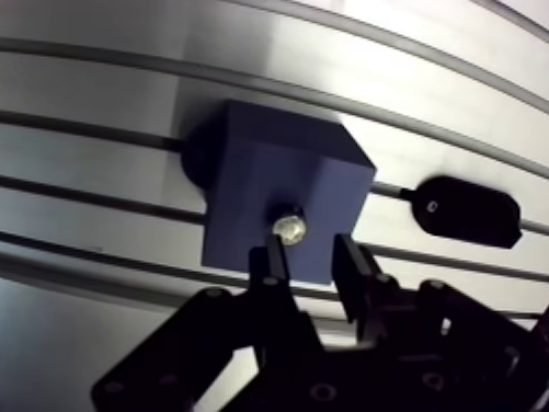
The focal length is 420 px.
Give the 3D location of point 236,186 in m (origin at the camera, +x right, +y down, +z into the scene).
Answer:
(-0.018, -0.009, 0.200)

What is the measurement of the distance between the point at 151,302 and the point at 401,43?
0.854 ft

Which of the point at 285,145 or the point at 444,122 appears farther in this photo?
the point at 444,122

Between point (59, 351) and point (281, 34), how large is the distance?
316 mm

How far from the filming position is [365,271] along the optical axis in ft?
0.480

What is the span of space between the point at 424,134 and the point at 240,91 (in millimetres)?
131

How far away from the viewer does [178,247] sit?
296 millimetres

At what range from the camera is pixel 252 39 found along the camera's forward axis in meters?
0.233

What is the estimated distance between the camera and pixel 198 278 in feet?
1.037

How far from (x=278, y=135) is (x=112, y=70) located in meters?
0.112

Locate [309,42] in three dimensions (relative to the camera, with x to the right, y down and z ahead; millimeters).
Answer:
(22, -97, 237)

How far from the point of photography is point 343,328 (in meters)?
0.349

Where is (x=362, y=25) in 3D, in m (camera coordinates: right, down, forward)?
(0.056, -0.111, 0.241)

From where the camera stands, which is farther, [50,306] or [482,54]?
[50,306]

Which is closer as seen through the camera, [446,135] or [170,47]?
[170,47]

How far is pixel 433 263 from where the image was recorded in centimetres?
33.3

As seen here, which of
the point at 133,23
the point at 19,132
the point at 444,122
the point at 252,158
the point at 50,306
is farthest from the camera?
the point at 50,306

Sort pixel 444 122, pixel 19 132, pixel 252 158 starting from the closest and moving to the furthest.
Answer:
pixel 252 158, pixel 19 132, pixel 444 122

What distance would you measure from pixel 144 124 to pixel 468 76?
0.721 feet

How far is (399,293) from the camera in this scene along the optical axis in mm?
131

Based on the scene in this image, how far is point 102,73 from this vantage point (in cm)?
23.1

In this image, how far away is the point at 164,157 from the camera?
0.263 metres

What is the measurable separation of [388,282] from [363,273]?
1.1 centimetres
